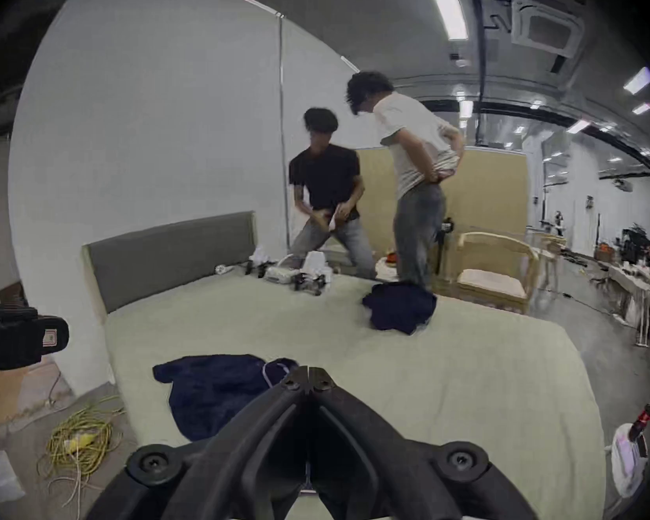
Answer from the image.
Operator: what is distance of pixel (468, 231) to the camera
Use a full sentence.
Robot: Relative to the camera, pixel (468, 231) sits at a depth of 166.3 centimetres.
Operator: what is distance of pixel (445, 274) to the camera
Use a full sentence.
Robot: Relative to the camera, pixel (445, 274) sits at a depth of 173.6 centimetres.
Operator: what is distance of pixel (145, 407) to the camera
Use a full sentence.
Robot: Relative to the camera, pixel (145, 407) sits at a depth of 34.6 centimetres.
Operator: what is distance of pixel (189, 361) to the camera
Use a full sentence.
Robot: Relative to the camera, pixel (189, 361) sits at a depth of 52.1 centimetres.
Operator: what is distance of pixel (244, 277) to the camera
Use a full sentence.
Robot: Relative to the camera, pixel (244, 277) sits at a depth of 129.6 centimetres.
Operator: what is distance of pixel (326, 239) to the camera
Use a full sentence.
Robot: Relative to the camera, pixel (326, 239) sits at a depth of 161.8 centimetres.
